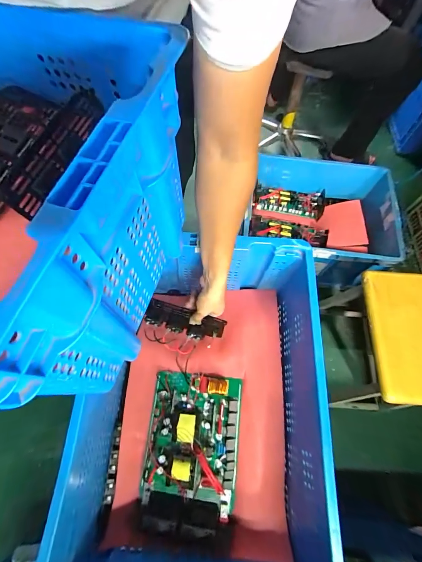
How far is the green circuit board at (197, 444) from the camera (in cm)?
54.8
